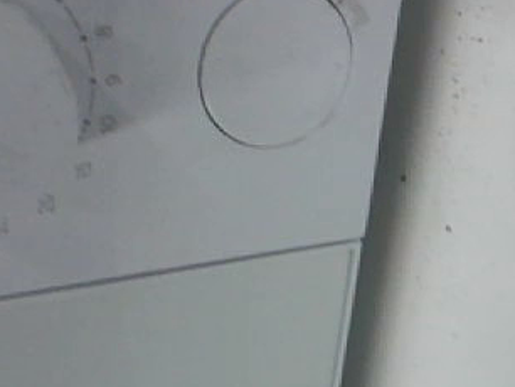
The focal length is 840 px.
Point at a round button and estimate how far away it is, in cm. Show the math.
Pixel: (276, 64)
Edge pixels: (220, 122), (332, 11)
Apparent span = sqrt((332 - 220)**2 + (122 - 11)**2) = 158 px
Physical span ~ 3.2 cm
Depth = focal length * physical span / apparent span = 840 * 3.2 / 158 = 17.0 cm
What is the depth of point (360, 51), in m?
0.18
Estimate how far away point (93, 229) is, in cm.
17.3
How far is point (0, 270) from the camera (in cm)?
16.9
